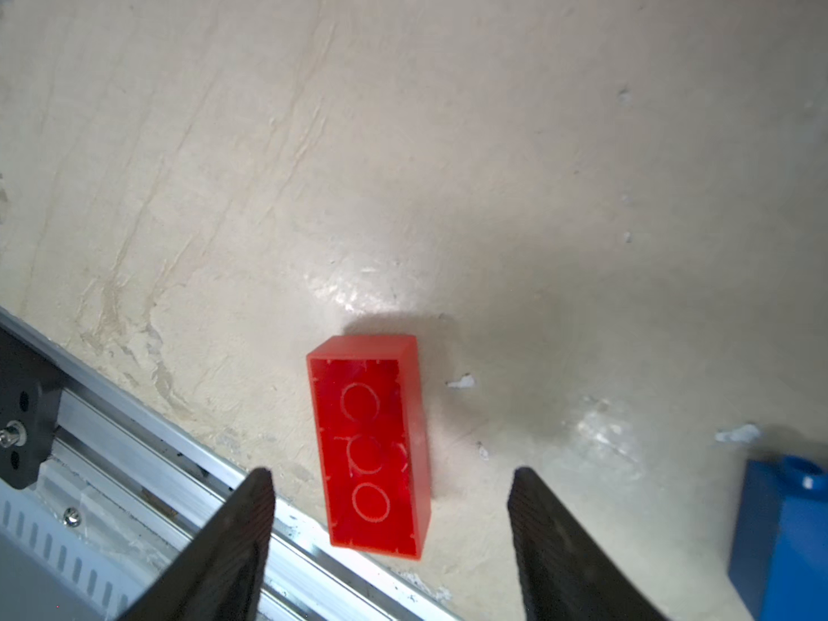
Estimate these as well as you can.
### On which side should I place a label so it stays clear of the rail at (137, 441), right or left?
right

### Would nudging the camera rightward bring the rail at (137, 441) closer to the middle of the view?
no

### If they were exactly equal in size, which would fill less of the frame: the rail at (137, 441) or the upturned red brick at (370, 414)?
the rail

